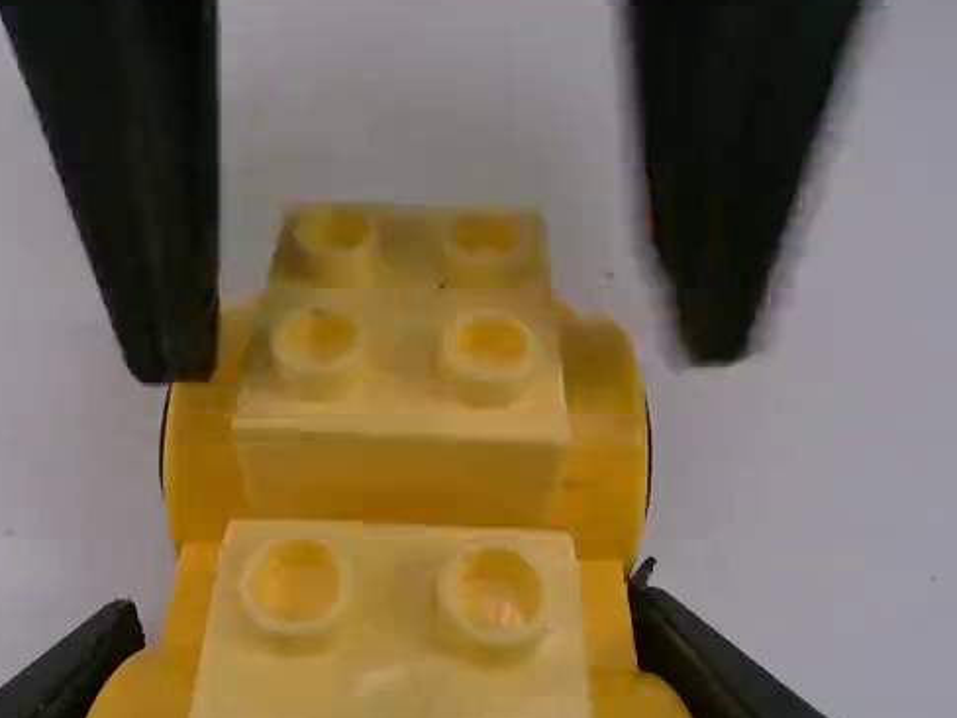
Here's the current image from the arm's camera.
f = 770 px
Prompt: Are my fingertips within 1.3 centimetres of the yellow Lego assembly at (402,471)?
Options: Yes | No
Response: No

